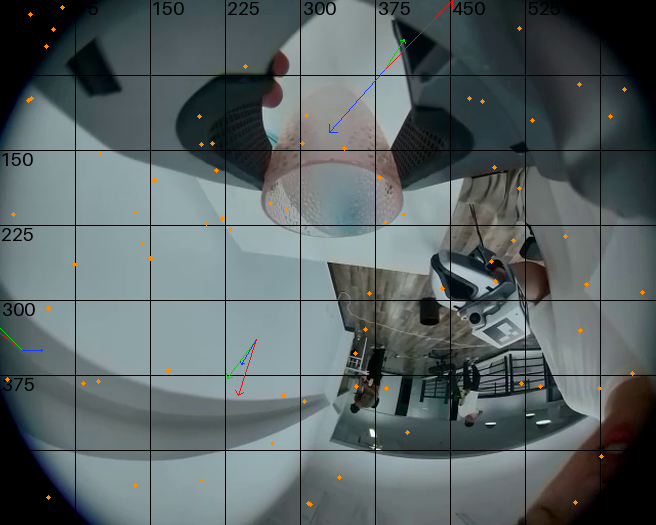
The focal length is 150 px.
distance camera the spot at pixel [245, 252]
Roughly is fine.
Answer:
62 centimetres
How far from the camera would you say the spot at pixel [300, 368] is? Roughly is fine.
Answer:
135 centimetres
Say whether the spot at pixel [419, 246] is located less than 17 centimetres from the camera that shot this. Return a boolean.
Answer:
false
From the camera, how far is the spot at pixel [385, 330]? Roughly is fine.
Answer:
261 centimetres
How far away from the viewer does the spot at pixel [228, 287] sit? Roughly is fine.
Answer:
56 centimetres
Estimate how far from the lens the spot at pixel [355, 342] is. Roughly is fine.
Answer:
343 centimetres
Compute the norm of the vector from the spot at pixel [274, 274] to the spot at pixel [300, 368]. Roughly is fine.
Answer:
109 centimetres
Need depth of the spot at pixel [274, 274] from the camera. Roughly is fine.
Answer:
83 centimetres
